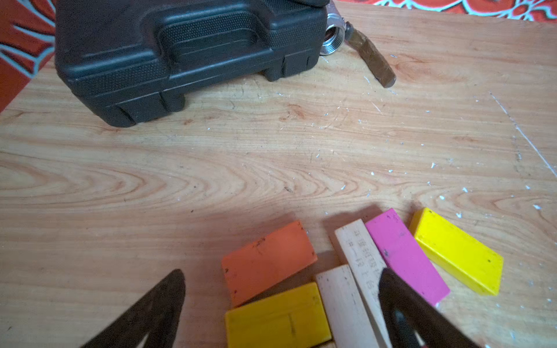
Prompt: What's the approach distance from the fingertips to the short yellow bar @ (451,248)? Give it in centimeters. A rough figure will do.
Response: 4 cm in the pointing direction.

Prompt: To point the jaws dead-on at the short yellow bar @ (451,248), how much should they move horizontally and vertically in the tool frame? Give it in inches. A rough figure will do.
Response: Shift 5 in right and 1 in down.

